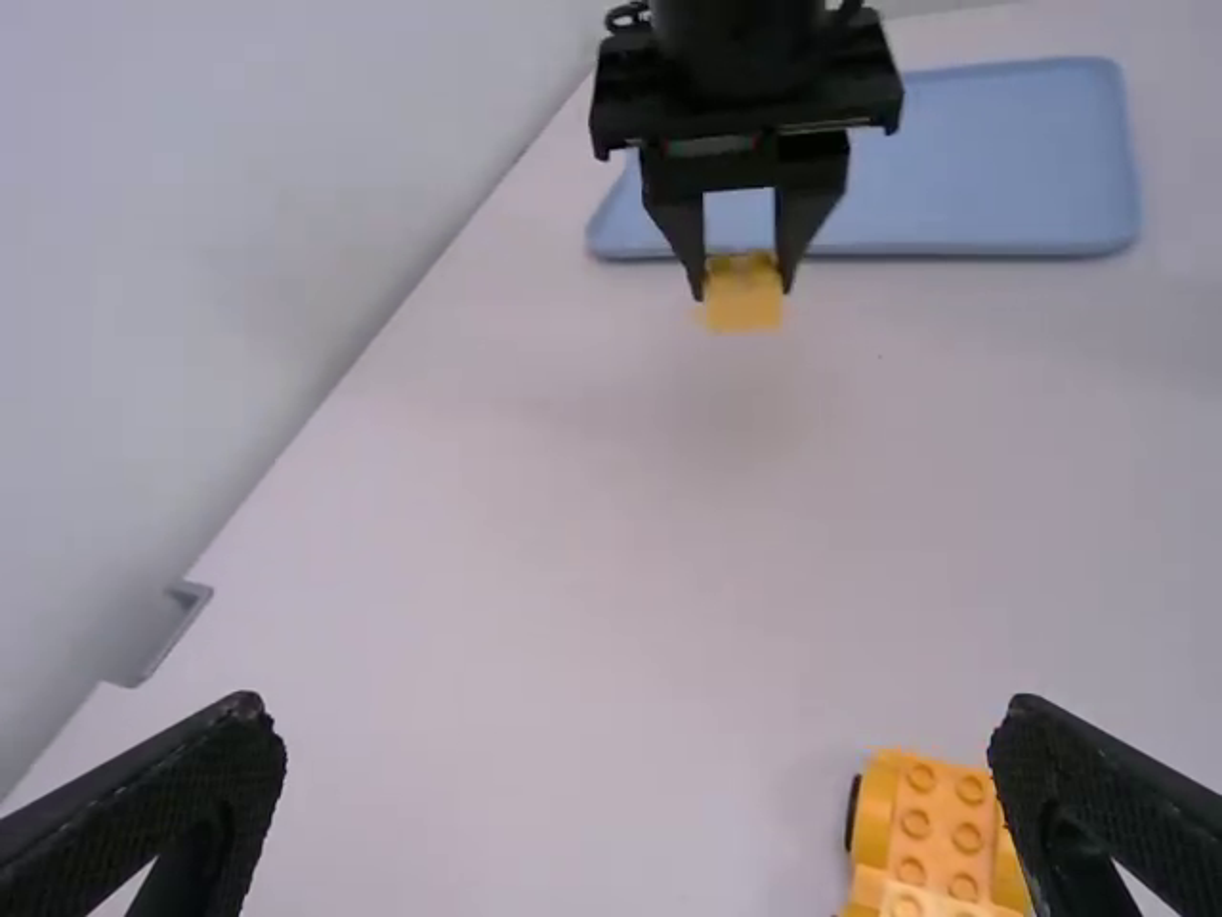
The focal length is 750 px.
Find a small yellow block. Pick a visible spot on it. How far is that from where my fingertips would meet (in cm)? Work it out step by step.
Where the fingertips would meet: at (631, 736), depth ≈ 9.5 cm
Small yellow block: at (745, 297), depth ≈ 30.5 cm
Ahead = object depth - fingertip depth = 30.5 - 9.5 = 21.0 cm
Right of the fingertips ≈ 4.8 cm
Down from the fingertips ≈ -10.3 cm
Straight-line distance = sqrt(ahead^2 + right^2 + down^2) = sqrt(21.0^2 + 4.8^2 + (-10.3)^2) = 23.9 cm
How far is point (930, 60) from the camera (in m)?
0.688
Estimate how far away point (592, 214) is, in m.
0.604
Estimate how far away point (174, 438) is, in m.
0.456
